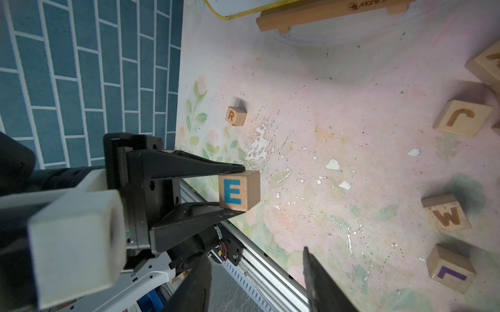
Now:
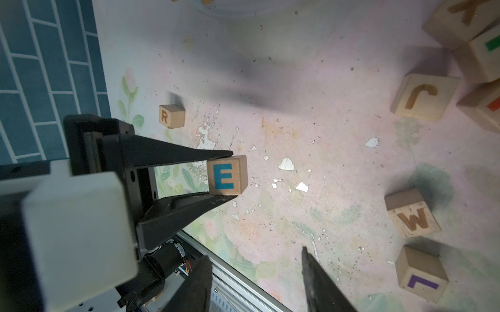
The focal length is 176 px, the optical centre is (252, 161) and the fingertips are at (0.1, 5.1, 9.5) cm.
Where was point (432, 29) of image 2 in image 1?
[473, 69]
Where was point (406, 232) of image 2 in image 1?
[440, 227]
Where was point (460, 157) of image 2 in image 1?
[493, 171]
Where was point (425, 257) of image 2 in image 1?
[456, 255]
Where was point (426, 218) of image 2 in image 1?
[459, 216]
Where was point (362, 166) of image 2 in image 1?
[403, 171]
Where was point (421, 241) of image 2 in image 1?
[453, 242]
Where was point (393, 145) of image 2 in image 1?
[433, 156]
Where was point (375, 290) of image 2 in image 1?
[404, 285]
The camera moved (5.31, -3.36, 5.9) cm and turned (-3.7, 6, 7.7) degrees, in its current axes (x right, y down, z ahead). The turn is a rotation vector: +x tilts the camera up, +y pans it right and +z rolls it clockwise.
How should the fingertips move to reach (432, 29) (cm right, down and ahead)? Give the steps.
In image 1: (473, 69)
Lens distortion: small, but non-square pixels can throw off triangulation
Estimated depth ≈ 13.2 cm
Right of the camera ≈ 13.5 cm
Down from the camera ≈ -9.3 cm
From the fingertips = (right, down, depth) − fingertips = (13.5, -9.3, 13.2) − (0.1, 5.1, 9.5) = (13.4, -14.4, 3.7) cm
Would the fingertips close on that exact spot? no
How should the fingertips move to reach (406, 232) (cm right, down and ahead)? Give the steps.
In image 1: (440, 227)
Lens distortion: small
With the camera's turn undone = (440, 227) rotated by (3.7, -6, -7.7) degrees = (407, 187)
Parallax in y = 187 − 232 = -45 px
Pixels from centre = 187 − 161 = 26 px
Depth = (focal length × move down − pixels from centre × move ahead) ÷ parallax = (176 × (-3.36) − 26 × 5.9) ÷ (-45) = (-591.36 − 153.4) ÷ (-45) = -744.76 ÷ (-45) = 16.6 cm
Right of the camera ≈ 14.6 cm
Down from the camera ≈ 6.2 cm
From the fingertips = (right, down, depth) − fingertips = (14.6, 6.2, 16.6) − (0.1, 5.1, 9.5) = (14.5, 1.1, 7.1) cm
Would the fingertips close on that exact spot? no
